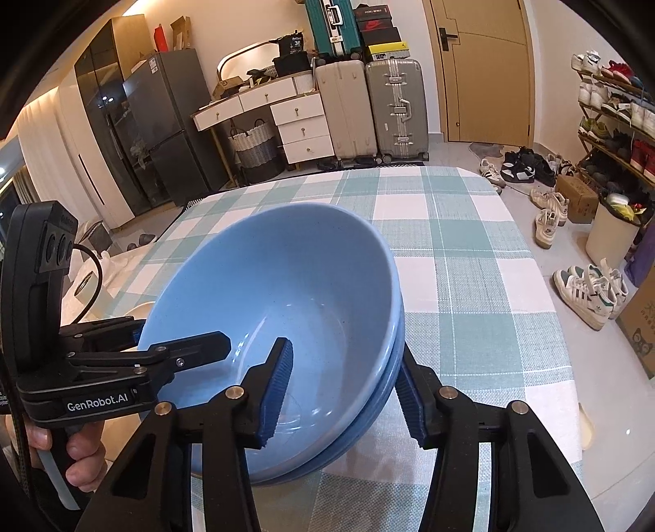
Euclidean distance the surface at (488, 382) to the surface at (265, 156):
2.26 m
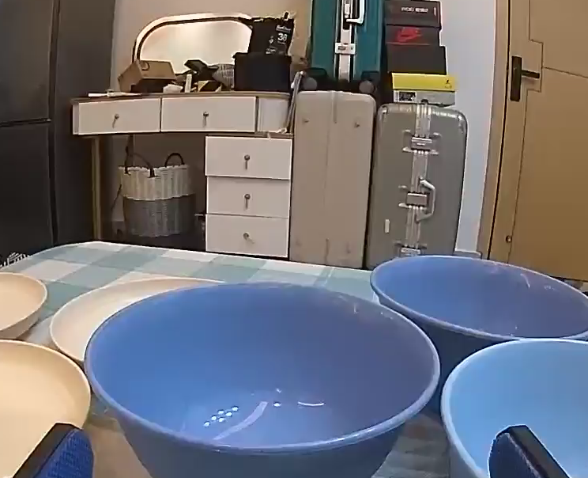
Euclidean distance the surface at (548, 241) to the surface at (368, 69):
1.60 m
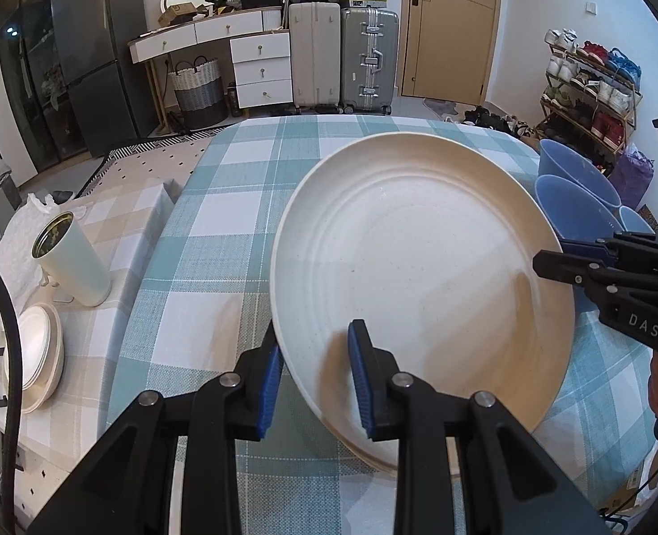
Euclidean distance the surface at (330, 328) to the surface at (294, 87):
2.21 m
